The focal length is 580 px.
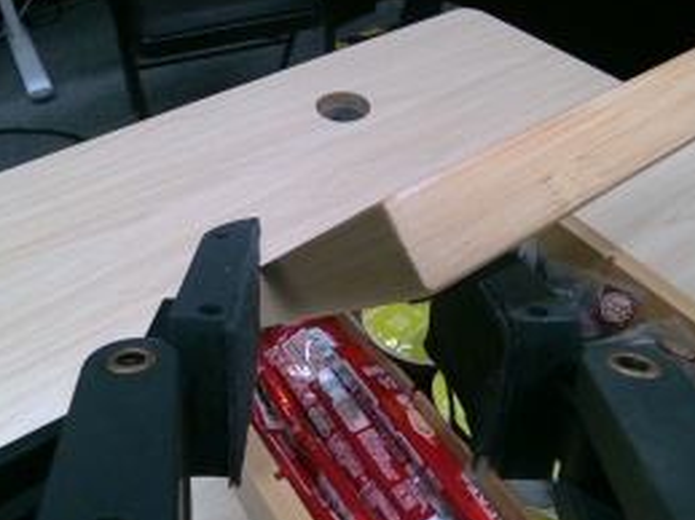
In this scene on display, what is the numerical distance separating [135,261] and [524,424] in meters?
0.361

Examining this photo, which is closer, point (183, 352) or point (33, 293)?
point (183, 352)

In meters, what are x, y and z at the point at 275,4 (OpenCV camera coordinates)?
(-0.145, -0.510, 1.133)

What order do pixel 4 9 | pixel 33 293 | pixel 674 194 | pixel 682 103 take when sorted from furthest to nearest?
pixel 4 9 > pixel 674 194 > pixel 33 293 > pixel 682 103

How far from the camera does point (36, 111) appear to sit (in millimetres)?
1555

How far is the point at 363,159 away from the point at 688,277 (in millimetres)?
248

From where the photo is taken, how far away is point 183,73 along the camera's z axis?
66.65 inches

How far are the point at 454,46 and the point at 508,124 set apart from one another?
0.141 m

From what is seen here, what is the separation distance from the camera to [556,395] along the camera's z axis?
7.8 centimetres

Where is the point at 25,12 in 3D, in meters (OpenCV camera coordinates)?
(-1.093, -0.844, 1.861)

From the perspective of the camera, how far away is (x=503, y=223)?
3.05 inches

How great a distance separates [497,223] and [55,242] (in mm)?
400

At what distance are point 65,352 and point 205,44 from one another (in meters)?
0.919

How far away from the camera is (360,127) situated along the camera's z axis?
1.684 ft

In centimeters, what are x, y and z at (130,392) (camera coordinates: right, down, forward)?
(-2.4, 1.4, 6.2)

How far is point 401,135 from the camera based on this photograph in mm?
510

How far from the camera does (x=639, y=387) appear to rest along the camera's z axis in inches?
2.63

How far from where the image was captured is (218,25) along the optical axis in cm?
110.0

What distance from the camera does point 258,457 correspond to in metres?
0.235

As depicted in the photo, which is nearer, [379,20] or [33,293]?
[33,293]

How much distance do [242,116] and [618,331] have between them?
354mm

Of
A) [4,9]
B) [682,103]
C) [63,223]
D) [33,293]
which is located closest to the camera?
[682,103]

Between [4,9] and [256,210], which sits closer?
[256,210]
